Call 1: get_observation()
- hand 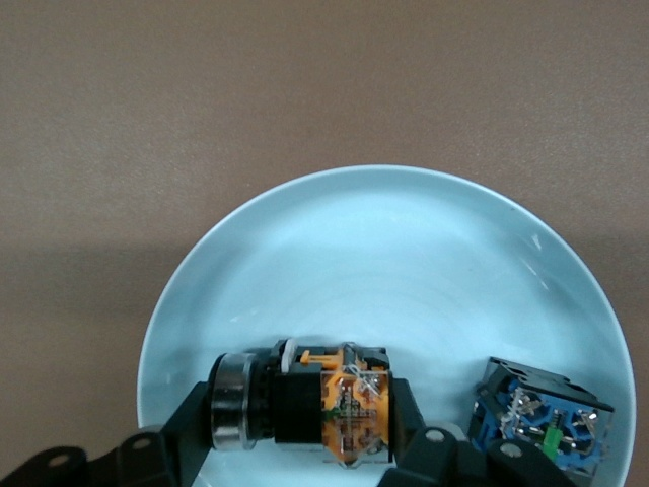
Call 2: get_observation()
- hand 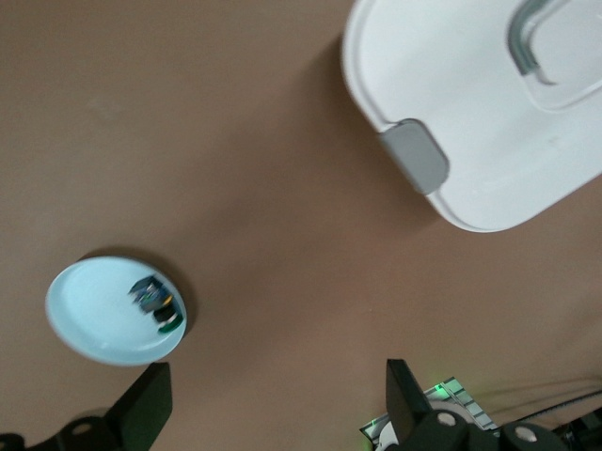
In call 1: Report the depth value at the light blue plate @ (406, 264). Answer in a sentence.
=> I'd say 0.155 metres.
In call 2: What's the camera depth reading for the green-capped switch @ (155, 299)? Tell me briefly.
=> Approximately 0.484 metres.
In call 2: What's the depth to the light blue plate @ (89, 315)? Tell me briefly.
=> Maybe 0.520 metres.
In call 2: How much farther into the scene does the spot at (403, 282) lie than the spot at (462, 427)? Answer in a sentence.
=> I'd say 0.424 metres.
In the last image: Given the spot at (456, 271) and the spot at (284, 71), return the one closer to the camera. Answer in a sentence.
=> It's the spot at (284, 71).
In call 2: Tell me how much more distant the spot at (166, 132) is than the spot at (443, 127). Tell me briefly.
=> 0.141 metres behind.
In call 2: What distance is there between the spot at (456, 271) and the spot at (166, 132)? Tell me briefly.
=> Roughly 0.427 metres in a straight line.
